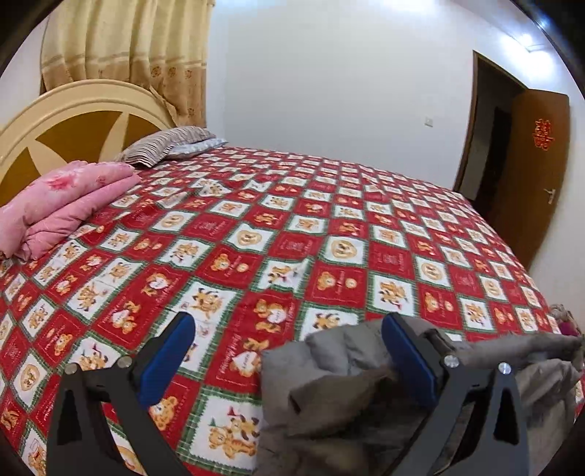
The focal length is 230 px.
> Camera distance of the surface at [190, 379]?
approx. 7.8 inches
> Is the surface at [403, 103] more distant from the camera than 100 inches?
no
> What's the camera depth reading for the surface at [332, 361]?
approx. 8.1 inches
